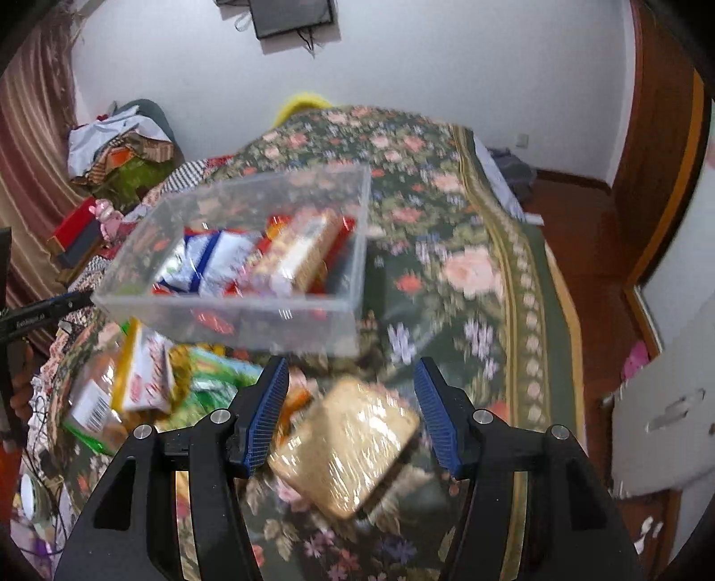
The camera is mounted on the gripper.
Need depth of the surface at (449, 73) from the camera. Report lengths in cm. 102.6 cm.
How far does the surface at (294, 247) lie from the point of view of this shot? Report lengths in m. 0.206 m.
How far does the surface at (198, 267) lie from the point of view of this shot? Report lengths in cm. 21.6 cm.
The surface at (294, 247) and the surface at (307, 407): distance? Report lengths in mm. 119 mm.
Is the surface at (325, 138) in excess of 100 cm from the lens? Nope.
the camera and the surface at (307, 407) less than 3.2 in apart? Nope.
